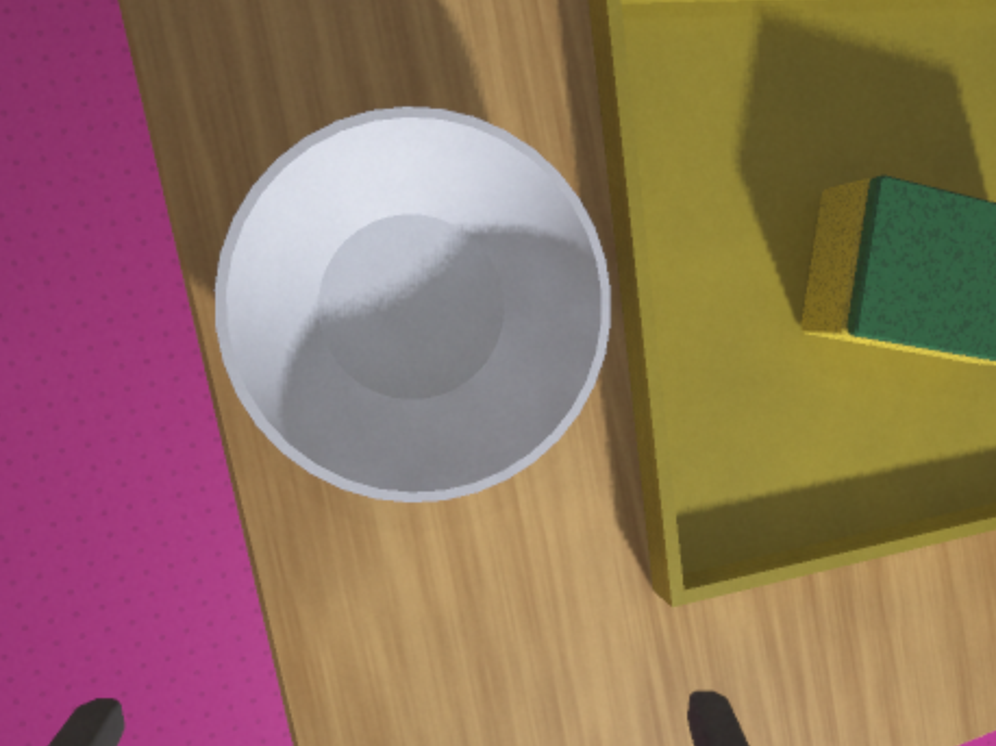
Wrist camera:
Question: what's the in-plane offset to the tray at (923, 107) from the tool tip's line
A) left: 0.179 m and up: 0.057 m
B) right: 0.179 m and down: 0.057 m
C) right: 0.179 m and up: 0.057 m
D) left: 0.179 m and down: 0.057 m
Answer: C

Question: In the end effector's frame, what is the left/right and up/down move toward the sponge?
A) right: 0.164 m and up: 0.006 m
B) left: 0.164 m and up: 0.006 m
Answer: A

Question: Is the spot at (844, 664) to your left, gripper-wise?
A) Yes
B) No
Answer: B

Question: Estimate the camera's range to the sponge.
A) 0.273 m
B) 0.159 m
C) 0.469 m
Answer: A

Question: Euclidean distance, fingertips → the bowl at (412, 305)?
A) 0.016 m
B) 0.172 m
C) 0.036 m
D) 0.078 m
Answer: B

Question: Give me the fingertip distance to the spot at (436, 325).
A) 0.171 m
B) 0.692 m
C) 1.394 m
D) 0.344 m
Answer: A

